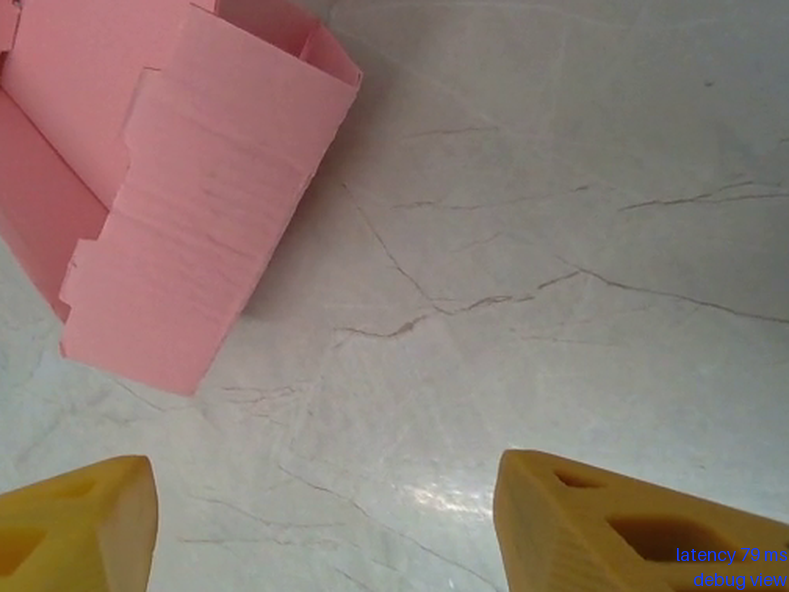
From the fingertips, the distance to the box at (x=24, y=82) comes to 0.226 meters.
